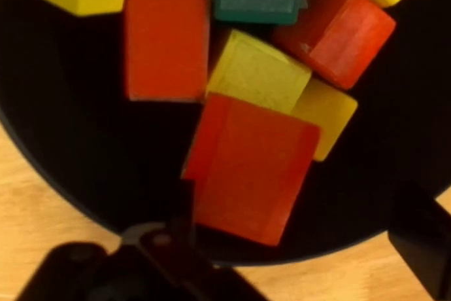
Tell me the width of the red block located at x=253, y=148 in the real world. Reply in plain English.
Looks like 40mm.

Give me the range from the camera to the red block located at x=253, y=148. Reply in plain English.
Approximately 161mm.

